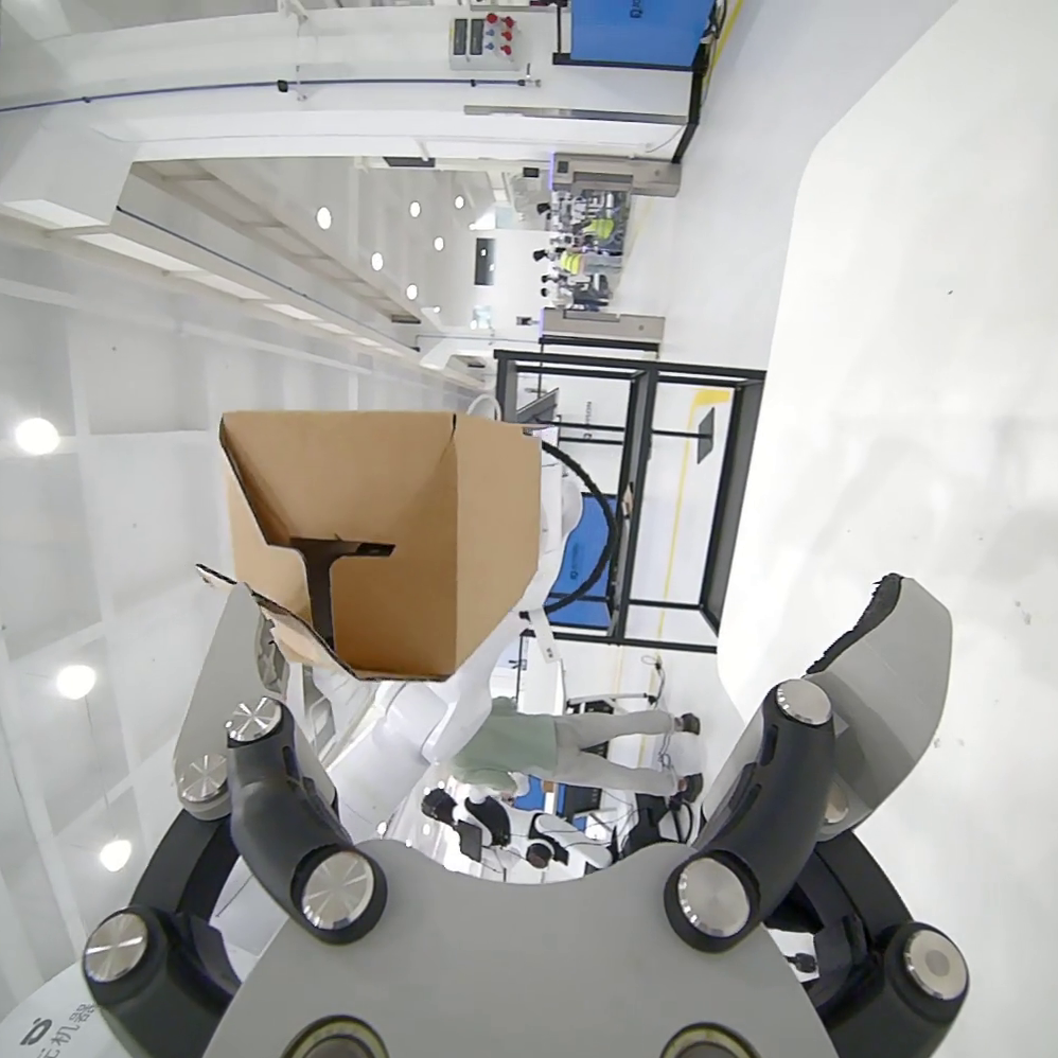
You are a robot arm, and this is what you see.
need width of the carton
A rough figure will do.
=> 11 cm
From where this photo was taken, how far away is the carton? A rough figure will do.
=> 16 cm
